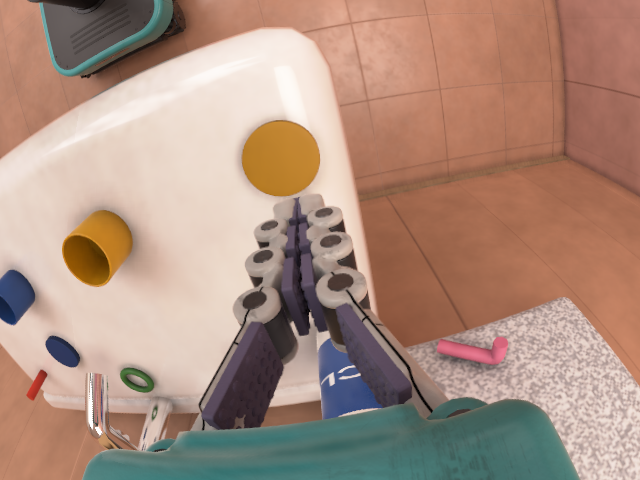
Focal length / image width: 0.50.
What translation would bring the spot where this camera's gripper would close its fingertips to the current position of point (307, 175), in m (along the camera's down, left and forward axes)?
(-0.056, 0.004, 0.144)

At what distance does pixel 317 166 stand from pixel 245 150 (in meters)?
0.067

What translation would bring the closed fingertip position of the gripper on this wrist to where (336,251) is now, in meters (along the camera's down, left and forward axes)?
(0.008, -0.013, -0.043)

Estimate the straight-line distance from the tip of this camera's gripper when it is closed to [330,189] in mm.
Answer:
178

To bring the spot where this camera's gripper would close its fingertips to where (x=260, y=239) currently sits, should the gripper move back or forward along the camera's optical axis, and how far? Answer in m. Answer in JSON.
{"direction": "back", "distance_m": 0.019}

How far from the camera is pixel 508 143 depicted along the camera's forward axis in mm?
1215

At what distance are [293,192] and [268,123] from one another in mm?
69

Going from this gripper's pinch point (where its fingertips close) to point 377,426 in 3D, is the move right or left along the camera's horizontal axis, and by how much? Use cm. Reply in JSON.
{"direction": "right", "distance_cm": 1.7}

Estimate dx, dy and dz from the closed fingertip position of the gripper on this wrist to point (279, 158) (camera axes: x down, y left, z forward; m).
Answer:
(-0.070, 0.029, 0.134)

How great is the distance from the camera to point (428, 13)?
37.33 inches

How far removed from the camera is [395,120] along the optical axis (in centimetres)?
115.8

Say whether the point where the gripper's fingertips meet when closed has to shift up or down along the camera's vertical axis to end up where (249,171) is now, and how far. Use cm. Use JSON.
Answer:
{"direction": "up", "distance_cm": 5.9}

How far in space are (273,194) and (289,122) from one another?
0.070 metres

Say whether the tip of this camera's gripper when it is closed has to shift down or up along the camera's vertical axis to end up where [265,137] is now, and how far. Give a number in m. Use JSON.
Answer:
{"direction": "up", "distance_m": 0.087}

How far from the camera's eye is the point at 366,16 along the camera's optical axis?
95.6cm

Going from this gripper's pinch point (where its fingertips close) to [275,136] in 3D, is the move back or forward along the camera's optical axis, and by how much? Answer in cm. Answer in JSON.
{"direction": "forward", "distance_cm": 12.4}

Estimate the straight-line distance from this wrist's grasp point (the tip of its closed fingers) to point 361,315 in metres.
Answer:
0.075

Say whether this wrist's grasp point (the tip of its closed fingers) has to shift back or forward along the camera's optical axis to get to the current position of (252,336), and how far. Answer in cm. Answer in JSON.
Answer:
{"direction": "back", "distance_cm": 6.8}

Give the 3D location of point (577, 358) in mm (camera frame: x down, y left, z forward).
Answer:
(193, -420, 382)

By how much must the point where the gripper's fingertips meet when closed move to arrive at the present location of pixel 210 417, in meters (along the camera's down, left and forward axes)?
(0.043, 0.017, -0.088)
